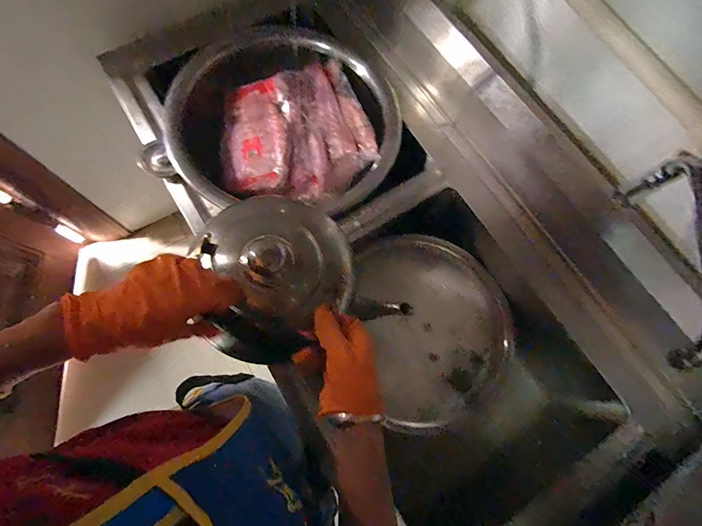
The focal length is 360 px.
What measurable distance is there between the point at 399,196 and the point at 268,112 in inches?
12.53

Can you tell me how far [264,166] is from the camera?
2.308ft

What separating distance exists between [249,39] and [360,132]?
30.8cm

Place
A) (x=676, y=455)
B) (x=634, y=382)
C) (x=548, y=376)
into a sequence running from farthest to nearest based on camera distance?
(x=548, y=376)
(x=634, y=382)
(x=676, y=455)

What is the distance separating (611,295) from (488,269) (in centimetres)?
21.7

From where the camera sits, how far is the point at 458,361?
76.0 centimetres

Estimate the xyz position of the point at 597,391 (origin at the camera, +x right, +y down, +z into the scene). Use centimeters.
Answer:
(43.7, 22.8, 66.8)

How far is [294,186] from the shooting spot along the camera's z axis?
0.70 metres

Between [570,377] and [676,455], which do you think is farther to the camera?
[570,377]

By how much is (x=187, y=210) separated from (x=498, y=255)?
0.65m

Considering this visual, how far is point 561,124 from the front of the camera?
0.68 metres

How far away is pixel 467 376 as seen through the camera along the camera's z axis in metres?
0.75

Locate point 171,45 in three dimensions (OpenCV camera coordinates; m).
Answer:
(-0.395, -0.479, 0.758)

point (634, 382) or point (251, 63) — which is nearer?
point (634, 382)

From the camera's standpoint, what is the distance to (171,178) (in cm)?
64.1

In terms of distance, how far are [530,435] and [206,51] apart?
38.07 inches

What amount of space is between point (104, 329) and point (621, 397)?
78.0 centimetres

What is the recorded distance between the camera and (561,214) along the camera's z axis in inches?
29.10

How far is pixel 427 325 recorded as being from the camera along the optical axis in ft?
2.57

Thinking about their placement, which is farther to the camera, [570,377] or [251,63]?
[251,63]

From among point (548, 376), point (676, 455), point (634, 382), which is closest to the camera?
point (676, 455)

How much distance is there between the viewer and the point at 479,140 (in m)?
0.72

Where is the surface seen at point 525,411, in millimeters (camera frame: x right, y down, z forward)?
(328, 281, 699)
